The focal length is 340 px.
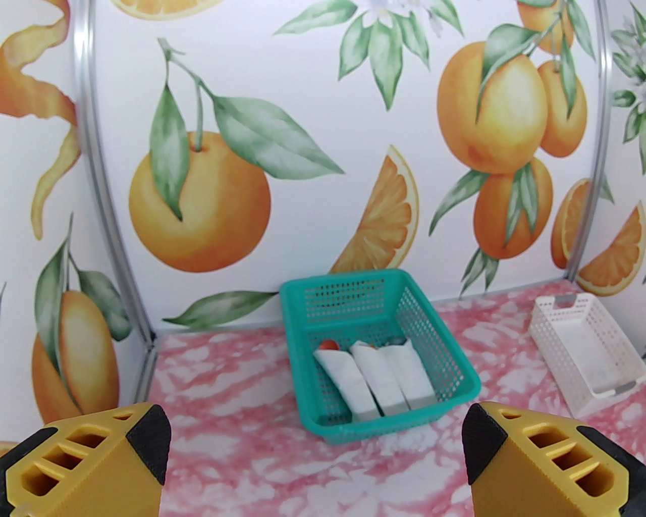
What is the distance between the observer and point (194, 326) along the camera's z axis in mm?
734

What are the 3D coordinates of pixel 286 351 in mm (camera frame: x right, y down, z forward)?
(-54, 178, 650)

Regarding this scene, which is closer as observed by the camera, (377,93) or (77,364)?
(77,364)

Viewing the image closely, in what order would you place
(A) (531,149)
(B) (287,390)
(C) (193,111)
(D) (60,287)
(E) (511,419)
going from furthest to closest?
(A) (531,149)
(B) (287,390)
(C) (193,111)
(D) (60,287)
(E) (511,419)

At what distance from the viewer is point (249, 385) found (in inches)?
22.62

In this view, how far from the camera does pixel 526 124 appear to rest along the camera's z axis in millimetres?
596

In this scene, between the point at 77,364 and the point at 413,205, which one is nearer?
the point at 77,364

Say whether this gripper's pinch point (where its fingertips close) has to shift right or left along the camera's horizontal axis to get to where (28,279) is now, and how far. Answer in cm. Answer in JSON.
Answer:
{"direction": "left", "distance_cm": 37.5}

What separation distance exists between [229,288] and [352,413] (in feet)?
1.187

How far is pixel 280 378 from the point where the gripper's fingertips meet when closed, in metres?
0.527

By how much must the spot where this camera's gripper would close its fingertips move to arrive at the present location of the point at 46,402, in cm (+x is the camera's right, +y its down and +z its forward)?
(-35.8, 14.7, 21.9)

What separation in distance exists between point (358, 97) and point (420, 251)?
35.2 centimetres

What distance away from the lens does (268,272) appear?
693mm

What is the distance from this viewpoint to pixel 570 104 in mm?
572

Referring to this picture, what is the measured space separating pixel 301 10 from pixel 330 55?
0.099 m

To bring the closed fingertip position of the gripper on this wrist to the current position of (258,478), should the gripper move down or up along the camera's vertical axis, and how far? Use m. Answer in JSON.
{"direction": "down", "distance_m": 0.272}

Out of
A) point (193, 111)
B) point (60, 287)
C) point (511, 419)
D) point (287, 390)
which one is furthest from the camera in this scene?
point (287, 390)

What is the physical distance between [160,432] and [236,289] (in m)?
0.628

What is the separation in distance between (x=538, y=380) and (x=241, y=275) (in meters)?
0.644

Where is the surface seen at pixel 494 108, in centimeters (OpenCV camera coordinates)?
(37.1, -31.2, 57.5)

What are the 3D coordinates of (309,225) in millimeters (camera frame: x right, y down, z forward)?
(-9, -65, 655)

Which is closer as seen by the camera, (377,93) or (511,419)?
(511,419)

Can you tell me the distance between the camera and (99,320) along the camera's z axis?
52.3cm

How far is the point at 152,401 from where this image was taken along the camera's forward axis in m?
0.527

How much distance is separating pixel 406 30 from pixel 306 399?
0.625 meters

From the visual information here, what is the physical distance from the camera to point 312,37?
0.482 meters

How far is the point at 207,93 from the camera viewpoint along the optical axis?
505 millimetres
